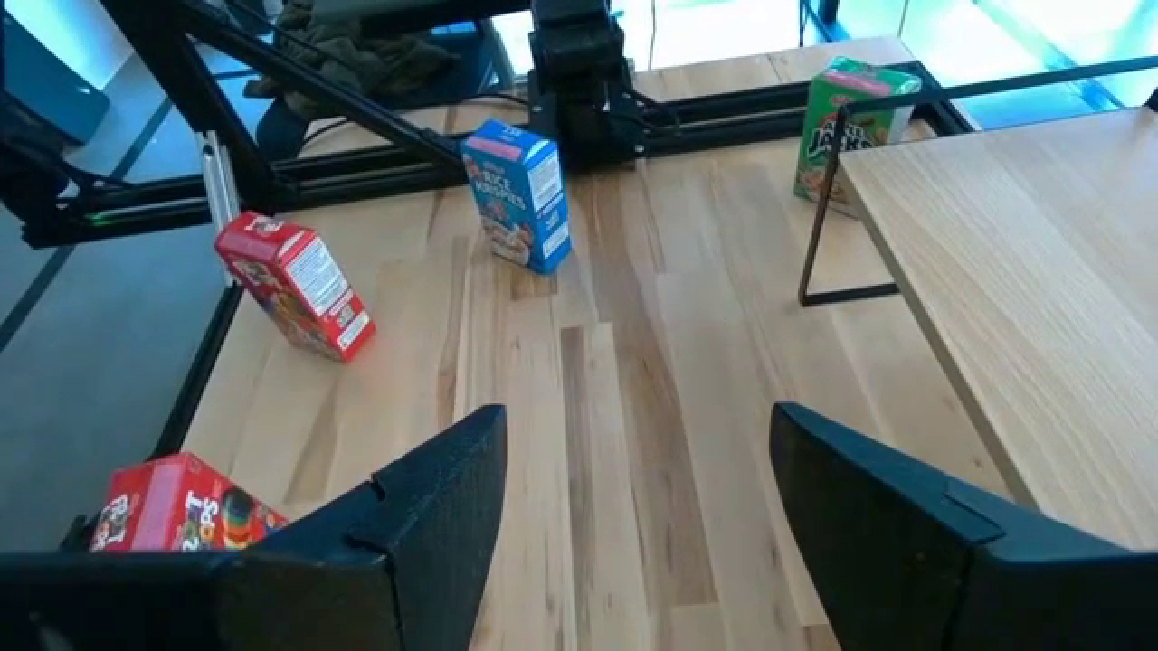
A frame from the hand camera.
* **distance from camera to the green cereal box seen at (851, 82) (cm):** 47.1
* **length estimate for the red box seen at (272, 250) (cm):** 13.6
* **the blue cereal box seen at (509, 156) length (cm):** 13.0
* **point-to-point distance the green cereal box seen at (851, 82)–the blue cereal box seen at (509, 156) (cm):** 28.2
